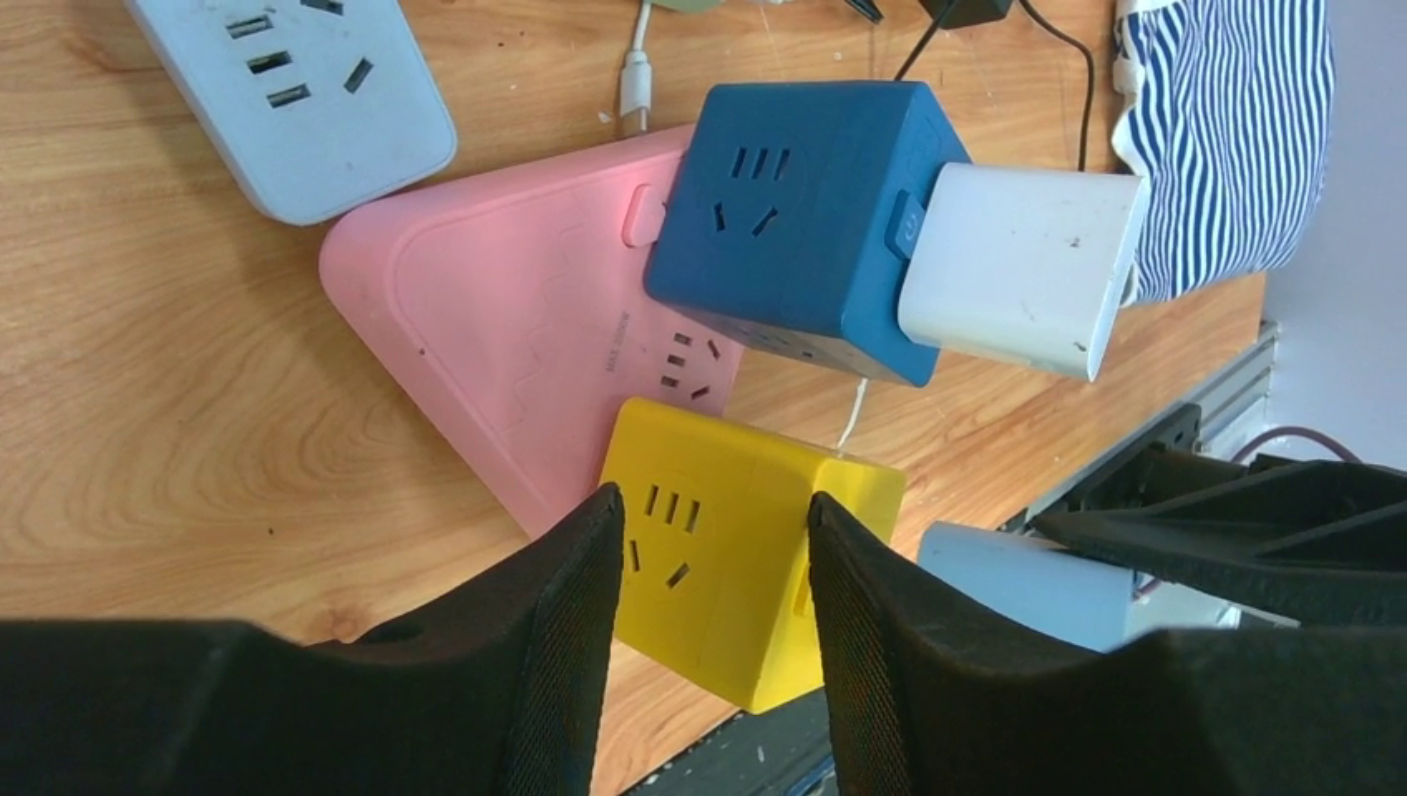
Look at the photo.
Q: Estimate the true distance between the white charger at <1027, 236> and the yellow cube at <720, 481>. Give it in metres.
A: About 0.085 metres
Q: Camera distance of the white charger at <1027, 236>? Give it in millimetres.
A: About 151 millimetres
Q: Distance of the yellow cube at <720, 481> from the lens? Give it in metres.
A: About 0.166 metres
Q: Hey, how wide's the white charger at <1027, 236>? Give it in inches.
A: About 1.7 inches
